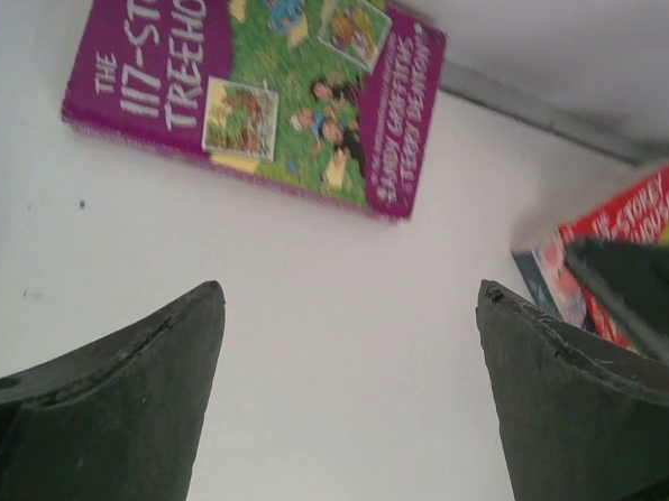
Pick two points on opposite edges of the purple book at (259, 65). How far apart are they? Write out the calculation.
True span ≈ 19.2 cm
Edges: (89, 15), (429, 116)
Span in the image = √((429 - 89)² + (116 - 15)²) = 355 px
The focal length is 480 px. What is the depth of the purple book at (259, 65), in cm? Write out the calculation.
Depth = focal length · true span / span in the image = 480 · 19.2 / 355 = 26.0 cm
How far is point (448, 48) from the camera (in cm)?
36.0
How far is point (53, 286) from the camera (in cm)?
23.2
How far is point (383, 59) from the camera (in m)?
0.295
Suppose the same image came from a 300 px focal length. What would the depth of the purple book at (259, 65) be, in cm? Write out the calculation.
Depth = focal length · true span / span in the image = 300 · 19.2 / 355 = 16.2 cm
